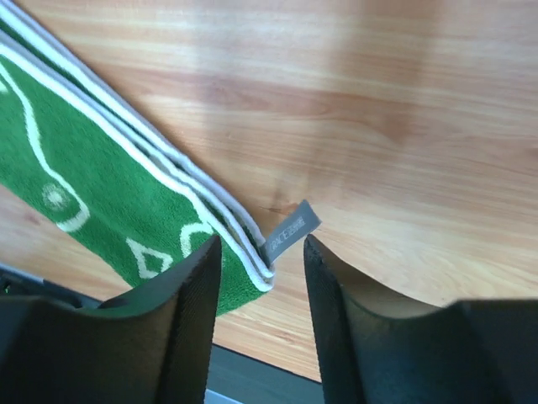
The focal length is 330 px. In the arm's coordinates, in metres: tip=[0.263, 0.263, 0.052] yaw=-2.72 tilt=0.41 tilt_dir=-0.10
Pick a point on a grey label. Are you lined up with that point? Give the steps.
Grey label: at (303, 220)
Where the gripper would land: (288, 196)
Error right in the picture ~ 0.011 m
Error up in the picture ~ -0.005 m
Picture right, in the arm's axes = (cos(yaw), sin(yaw)) = (cos(-2.72), sin(-2.72)) = (-0.912, -0.409)
Picture up, in the arm's axes = (-sin(yaw), cos(yaw)) = (0.409, -0.912)
Move = error right * picture right + error up * picture up = 0.011 * (-0.912, -0.409) + (-0.005) * (0.409, -0.912) = (-0.012, 0.000) m
Goal = tip + move = (0.263, 0.263) + (-0.012, 0.000) = (0.251, 0.263) m
Distance to move = sqrt((-0.012)**2 + 0.000**2) = 0.012 m
Lined up (within 0.02 m)? 0.012 < 0.02, so yes
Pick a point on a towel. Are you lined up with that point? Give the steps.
Towel: at (85, 160)
Where the gripper would land: (288, 196)
Error right in the picture ~ -0.128 m
Error up in the picture ~ 0.005 m
Picture right, in the arm's axes = (cos(yaw), sin(yaw)) = (cos(-2.72), sin(-2.72)) = (-0.912, -0.409)
Picture up, in the arm's axes = (-sin(yaw), cos(yaw)) = (0.409, -0.912)
Move = error right * picture right + error up * picture up = -0.128 * (-0.912, -0.409) + 0.005 * (0.409, -0.912) = (0.119, 0.048) m
Goal = tip + move = (0.263, 0.263) + (0.119, 0.048) = (0.382, 0.311) m
Distance to move = sqrt(0.119**2 + 0.048**2) = 0.128 m
Lined up (within 0.02 m)? 0.128 >= 0.02, so no
